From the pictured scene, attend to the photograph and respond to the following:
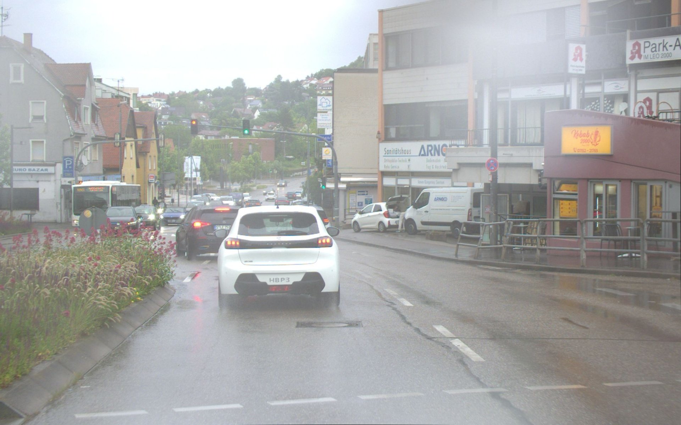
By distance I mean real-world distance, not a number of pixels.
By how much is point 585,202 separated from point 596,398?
20918 millimetres

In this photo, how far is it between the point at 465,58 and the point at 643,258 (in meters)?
39.7

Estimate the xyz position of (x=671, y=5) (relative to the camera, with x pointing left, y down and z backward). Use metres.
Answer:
(-13.37, -8.08, -48.74)

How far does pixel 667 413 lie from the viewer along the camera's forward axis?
8928 mm

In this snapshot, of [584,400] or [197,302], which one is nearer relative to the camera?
[584,400]

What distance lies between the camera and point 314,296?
15946mm

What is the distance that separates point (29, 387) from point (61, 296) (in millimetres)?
3387

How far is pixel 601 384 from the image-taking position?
10.4 meters

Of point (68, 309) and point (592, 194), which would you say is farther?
point (592, 194)

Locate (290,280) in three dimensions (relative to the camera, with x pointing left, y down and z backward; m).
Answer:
(0.63, 0.94, -15.84)

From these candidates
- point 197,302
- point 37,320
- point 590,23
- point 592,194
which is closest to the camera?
point 37,320

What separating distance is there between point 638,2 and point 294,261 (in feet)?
123

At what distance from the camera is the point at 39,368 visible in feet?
31.0

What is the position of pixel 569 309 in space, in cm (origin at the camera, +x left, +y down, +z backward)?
(-316, 138, -1660)

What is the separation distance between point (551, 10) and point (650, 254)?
105ft

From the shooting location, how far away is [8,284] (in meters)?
13.5

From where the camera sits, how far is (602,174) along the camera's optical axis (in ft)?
96.6

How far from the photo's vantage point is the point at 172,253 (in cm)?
1951

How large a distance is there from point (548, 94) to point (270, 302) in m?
32.3

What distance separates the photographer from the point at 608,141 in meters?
29.3

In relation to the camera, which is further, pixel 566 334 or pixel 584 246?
pixel 584 246

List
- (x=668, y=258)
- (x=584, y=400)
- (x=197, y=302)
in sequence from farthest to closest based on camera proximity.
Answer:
(x=668, y=258) > (x=197, y=302) > (x=584, y=400)

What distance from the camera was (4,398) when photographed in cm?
844
